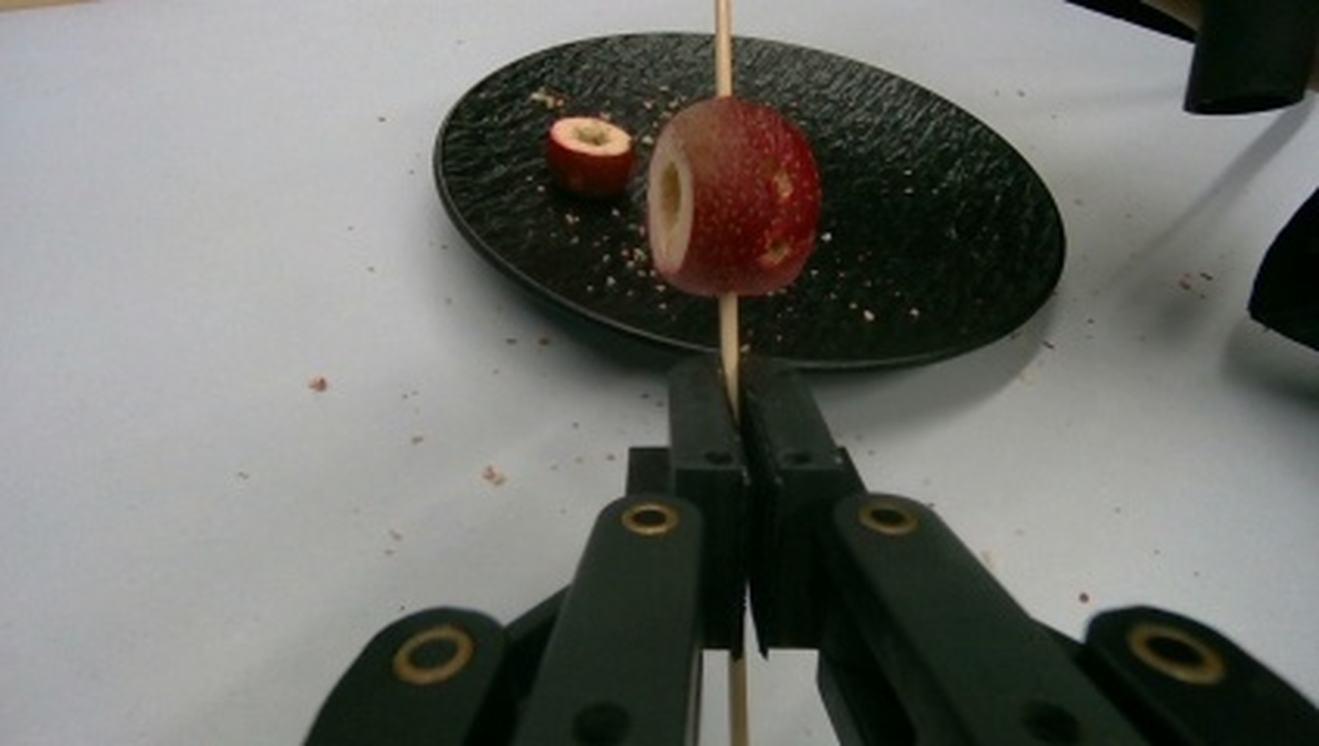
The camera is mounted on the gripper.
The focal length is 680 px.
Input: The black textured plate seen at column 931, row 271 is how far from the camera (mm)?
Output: 210
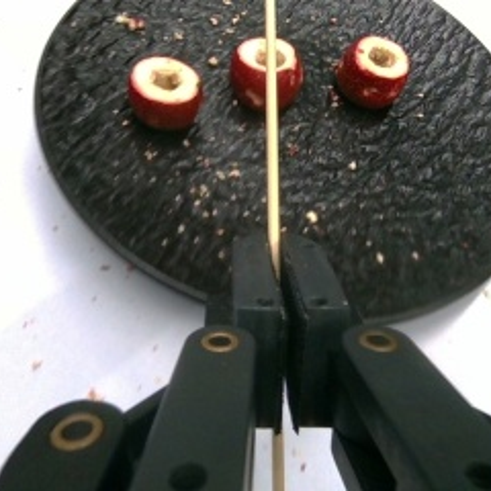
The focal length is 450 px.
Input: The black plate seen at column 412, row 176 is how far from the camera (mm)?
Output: 187
